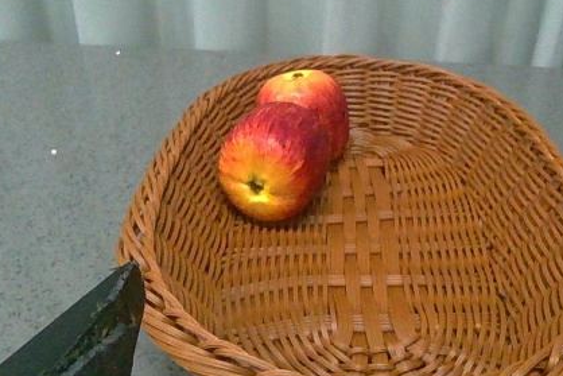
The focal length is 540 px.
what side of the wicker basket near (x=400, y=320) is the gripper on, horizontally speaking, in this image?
left
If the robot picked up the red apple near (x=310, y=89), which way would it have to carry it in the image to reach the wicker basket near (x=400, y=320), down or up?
down
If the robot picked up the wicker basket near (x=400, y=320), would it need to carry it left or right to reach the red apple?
left
